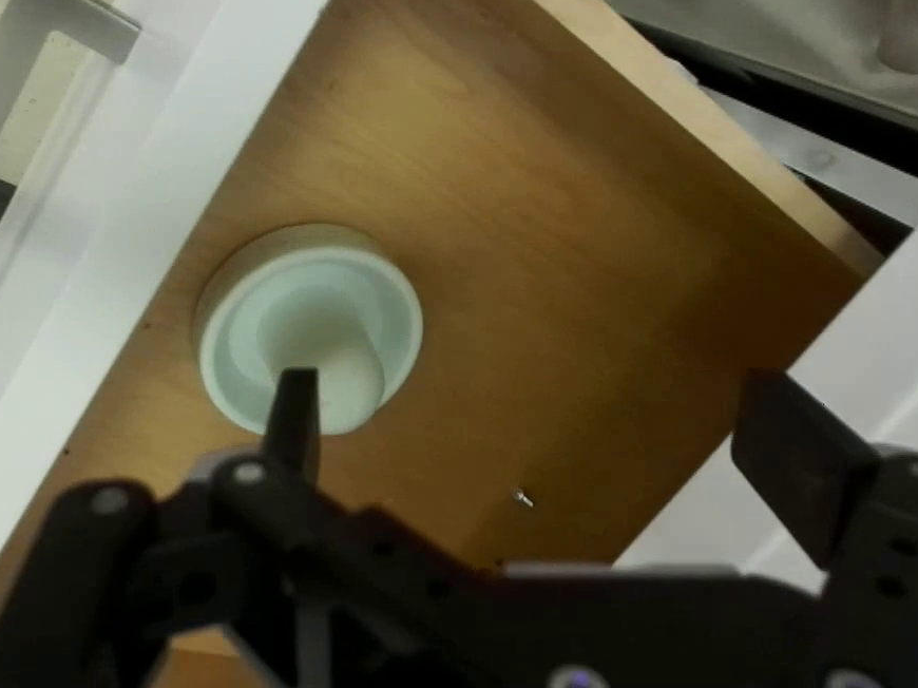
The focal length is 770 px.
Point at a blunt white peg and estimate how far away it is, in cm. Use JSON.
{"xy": [351, 380], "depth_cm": 31.6}
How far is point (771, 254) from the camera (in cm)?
43.6
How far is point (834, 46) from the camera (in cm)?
33.2
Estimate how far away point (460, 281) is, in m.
0.38
